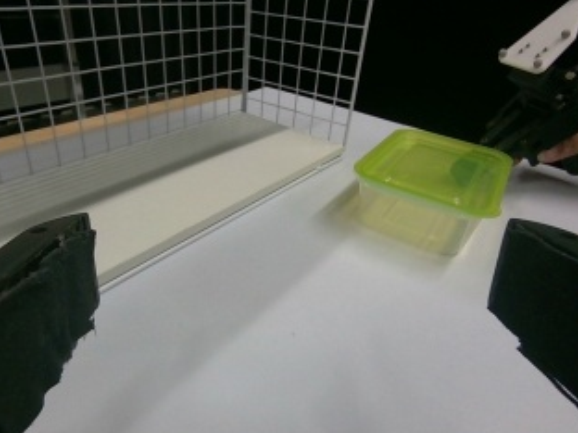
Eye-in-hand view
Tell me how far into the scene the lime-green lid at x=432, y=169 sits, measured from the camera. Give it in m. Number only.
0.369
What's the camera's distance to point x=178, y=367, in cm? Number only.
21.0
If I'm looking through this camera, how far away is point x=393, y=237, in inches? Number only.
13.5
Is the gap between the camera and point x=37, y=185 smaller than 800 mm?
yes
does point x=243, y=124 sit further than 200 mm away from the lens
yes
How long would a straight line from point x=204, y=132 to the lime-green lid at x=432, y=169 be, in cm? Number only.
24.9
